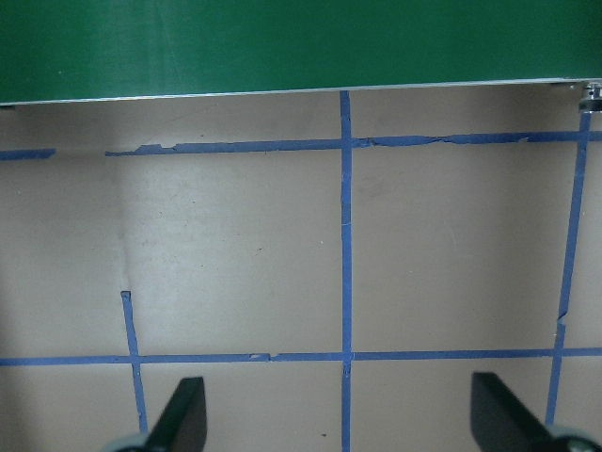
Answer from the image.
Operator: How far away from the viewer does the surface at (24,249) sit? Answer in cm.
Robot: 48.1cm from the camera.
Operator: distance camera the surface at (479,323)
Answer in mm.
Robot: The surface at (479,323) sits about 489mm away.
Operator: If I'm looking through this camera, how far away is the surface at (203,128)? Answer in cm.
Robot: It's roughly 44.6cm from the lens.
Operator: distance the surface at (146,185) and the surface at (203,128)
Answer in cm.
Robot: roughly 8.7cm
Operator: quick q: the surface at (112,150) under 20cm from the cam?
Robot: No
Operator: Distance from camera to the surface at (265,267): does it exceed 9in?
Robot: Yes
